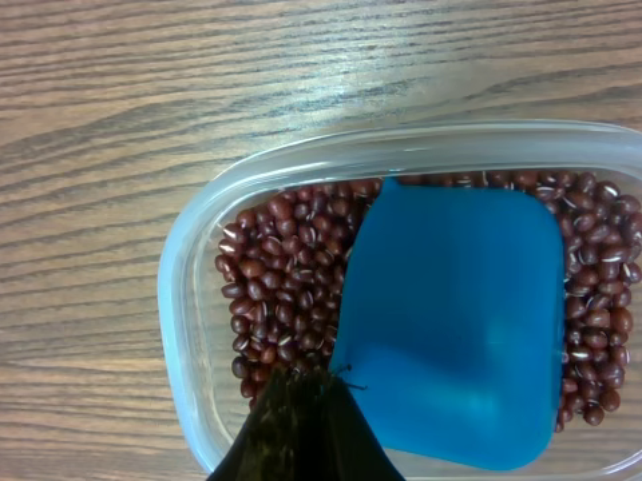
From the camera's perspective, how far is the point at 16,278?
207 mm

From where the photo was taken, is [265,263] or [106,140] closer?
[265,263]

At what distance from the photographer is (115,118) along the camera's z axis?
0.608 ft

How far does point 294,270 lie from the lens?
15.1 cm

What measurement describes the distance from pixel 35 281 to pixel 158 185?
3.18 inches

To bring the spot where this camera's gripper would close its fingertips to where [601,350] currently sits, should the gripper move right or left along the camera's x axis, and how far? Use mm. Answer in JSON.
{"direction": "right", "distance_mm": 96}

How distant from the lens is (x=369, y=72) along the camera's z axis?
0.17 m

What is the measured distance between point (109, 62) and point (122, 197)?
0.188 ft

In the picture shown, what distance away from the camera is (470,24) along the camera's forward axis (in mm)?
166

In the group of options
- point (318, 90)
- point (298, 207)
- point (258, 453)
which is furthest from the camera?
point (318, 90)

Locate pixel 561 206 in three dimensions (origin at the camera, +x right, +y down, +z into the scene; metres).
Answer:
(0.078, -0.011, 0.140)

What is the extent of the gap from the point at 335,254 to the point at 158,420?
0.463 ft

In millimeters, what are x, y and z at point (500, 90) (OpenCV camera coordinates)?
(71, -59, 170)

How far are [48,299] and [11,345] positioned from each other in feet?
0.11

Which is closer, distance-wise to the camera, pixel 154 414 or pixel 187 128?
pixel 187 128

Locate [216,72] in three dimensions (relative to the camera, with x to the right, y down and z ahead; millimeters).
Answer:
(-43, -69, 178)

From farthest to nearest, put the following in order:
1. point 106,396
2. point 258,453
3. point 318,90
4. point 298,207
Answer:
point 106,396 > point 318,90 > point 298,207 > point 258,453

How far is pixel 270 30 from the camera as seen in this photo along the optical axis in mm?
172

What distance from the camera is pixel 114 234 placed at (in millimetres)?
198

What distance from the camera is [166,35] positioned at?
0.577 feet

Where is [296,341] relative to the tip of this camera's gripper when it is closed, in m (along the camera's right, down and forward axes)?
(-0.008, 0.002, 0.060)

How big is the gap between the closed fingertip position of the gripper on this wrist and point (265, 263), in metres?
0.07

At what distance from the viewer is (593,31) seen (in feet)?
0.54

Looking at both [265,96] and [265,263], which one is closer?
[265,263]

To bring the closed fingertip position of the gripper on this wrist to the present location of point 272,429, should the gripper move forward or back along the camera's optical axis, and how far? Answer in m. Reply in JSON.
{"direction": "back", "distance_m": 0.028}

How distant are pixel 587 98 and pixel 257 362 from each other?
0.16m

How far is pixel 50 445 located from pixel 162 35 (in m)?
0.21
